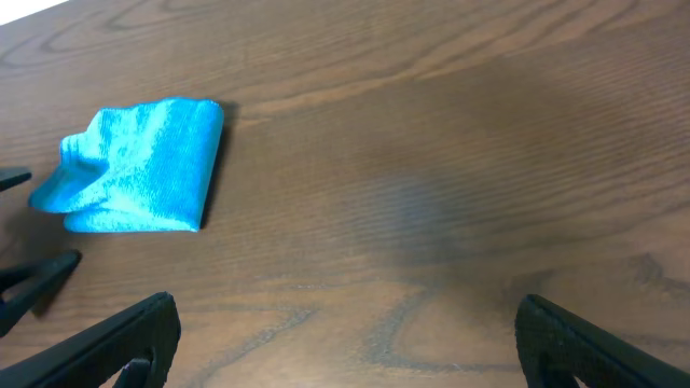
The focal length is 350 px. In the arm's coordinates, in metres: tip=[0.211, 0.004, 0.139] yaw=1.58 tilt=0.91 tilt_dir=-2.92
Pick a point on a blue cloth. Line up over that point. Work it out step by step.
Blue cloth: pixel (125, 184)
Where the gripper would land: (402, 345)
Gap right in the picture ≈ -0.207 m
Gap up in the picture ≈ 0.116 m
Picture right, in the arm's axes = (cos(yaw), sin(yaw)) = (cos(1.58), sin(1.58)) = (-0.009, 1.000)
Picture up, in the arm's axes = (-sin(yaw), cos(yaw)) = (-1.000, -0.009)
Move = gap right × picture right + gap up × picture up = -0.207 × (-0.009, 1.000) + 0.116 × (-1.000, -0.009) = (-0.114, -0.208) m
New position = tip + move = (0.211, 0.004) + (-0.114, -0.208) = (0.097, -0.204) m
Distance to move = √((-0.114)² + (-0.208)²) = 0.237 m
Lined up already (within 0.02 m)? 0.237 ≥ 0.02, so no
